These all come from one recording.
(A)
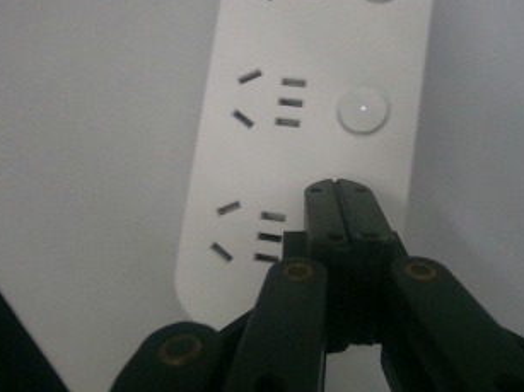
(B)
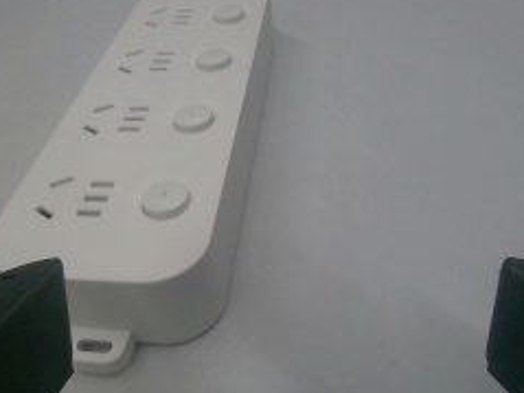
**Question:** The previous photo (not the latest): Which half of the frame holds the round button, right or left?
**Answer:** Right.

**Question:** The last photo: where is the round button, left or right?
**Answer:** Left.

